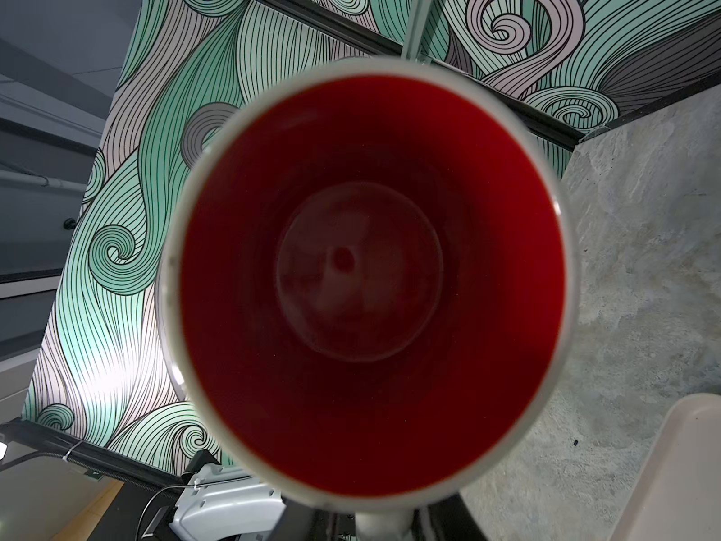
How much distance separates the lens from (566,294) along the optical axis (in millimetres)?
64

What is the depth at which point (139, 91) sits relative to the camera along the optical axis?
66.0cm

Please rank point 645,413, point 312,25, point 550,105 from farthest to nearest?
point 312,25
point 550,105
point 645,413

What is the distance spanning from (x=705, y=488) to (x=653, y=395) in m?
0.08

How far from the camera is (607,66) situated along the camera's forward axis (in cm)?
44.9

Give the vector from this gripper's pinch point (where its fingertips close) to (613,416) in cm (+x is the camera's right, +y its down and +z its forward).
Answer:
(28.4, 10.6, 24.0)

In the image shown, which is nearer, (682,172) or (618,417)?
(618,417)

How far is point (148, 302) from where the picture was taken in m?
0.71

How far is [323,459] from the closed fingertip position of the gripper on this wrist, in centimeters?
3.2

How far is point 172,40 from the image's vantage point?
0.65m

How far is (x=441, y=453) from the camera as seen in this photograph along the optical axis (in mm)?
65

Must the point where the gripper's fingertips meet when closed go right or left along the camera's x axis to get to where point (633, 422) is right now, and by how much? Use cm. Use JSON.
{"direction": "right", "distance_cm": 28.7}

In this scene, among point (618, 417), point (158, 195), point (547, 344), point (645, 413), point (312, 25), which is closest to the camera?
point (547, 344)

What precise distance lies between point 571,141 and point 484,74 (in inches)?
9.22

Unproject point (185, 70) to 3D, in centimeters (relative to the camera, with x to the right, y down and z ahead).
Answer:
(-36.7, -39.7, 65.3)

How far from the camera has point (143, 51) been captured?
651 mm

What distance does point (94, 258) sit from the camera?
0.70 metres

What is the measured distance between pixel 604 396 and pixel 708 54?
424mm

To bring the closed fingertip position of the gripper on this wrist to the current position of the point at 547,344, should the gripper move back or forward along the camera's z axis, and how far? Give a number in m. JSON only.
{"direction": "back", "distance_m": 0.030}

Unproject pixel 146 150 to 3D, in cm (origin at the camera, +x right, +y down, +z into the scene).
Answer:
(-45.9, -24.2, 67.3)

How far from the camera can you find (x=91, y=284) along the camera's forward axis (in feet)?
2.32

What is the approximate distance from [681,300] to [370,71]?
0.42m

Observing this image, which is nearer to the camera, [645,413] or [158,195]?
[645,413]

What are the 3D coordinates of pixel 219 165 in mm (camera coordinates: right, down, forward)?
(-29, -20, 63)

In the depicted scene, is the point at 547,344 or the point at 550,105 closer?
the point at 547,344

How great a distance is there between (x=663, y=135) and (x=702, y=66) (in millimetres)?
83

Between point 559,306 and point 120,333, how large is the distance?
34.96 inches
